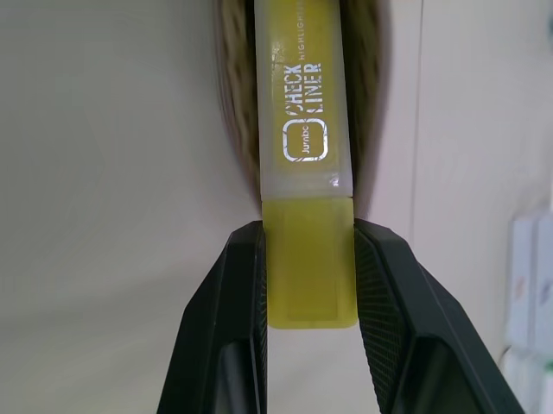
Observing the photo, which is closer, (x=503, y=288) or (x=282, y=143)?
(x=282, y=143)

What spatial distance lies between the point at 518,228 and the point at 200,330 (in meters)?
0.507

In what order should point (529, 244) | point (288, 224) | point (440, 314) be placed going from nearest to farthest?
point (440, 314) < point (288, 224) < point (529, 244)

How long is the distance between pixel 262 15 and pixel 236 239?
0.218ft

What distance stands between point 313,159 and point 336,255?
1.05 inches

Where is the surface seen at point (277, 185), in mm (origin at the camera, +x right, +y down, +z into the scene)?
(1, -6, 94)

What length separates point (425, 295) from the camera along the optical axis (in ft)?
0.208

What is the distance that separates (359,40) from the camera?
104mm

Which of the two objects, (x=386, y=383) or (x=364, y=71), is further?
(x=364, y=71)

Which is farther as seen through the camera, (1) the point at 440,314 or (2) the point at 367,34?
(2) the point at 367,34

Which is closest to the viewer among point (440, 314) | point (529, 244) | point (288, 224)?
point (440, 314)

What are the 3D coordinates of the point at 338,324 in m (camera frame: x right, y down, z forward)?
(0.017, 0.031, 0.089)

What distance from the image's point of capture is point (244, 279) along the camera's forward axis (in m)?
0.069

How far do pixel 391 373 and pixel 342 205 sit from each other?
0.043m

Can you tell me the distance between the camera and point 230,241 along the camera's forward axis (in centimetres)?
8.5

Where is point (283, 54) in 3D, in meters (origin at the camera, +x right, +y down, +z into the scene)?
(0.003, -0.044, 0.098)

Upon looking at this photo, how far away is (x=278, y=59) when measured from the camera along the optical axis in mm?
98

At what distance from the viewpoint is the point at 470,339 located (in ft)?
0.195

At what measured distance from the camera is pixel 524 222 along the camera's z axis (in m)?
0.438

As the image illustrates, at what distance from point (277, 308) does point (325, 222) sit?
2.6cm

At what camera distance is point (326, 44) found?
0.098 meters

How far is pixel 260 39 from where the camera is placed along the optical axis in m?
0.100

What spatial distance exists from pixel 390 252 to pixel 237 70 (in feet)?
0.256
